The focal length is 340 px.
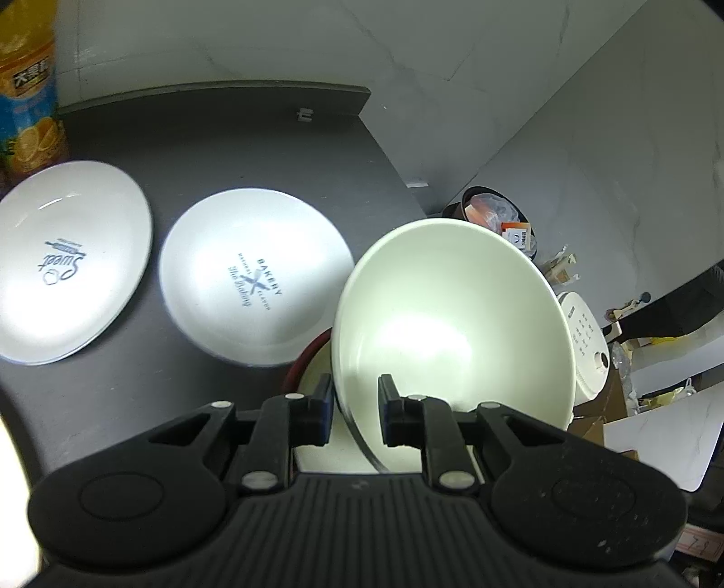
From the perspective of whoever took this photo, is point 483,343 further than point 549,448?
Yes

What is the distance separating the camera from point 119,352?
0.708ft

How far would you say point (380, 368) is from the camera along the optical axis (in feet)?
0.629

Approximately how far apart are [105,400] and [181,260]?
0.129 meters

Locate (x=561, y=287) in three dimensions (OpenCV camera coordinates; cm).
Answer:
(48.0, -3.8, 70.1)

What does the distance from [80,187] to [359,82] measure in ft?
1.303

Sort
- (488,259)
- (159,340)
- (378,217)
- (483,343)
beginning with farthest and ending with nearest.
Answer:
(378,217)
(159,340)
(483,343)
(488,259)

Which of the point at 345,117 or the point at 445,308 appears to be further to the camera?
the point at 345,117

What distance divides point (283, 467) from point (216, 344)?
0.193 m

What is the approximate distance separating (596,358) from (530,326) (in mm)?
451

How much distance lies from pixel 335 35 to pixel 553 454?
464 millimetres

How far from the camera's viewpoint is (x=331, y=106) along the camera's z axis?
43.1 cm

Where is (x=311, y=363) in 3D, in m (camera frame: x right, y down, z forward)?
(-0.028, 0.036, 0.198)

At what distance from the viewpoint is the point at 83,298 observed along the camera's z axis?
211mm

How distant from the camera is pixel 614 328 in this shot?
0.845m

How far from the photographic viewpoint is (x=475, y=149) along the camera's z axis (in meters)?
0.765

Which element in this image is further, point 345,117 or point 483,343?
point 345,117

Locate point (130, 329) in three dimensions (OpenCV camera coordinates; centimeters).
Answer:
(-18.4, 2.1, 22.7)

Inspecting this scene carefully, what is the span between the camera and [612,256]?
65.4 centimetres

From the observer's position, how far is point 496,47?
43.4cm

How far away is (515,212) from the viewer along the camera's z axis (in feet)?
2.397

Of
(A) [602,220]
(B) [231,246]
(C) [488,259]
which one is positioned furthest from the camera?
(A) [602,220]

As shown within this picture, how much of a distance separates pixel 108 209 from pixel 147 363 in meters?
0.145
